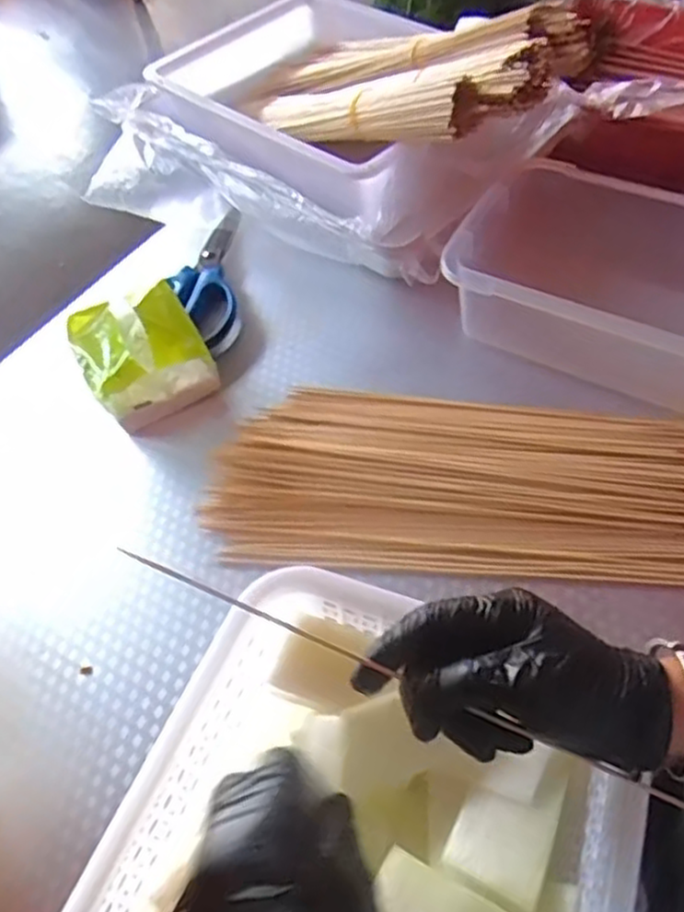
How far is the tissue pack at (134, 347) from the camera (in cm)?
59.1
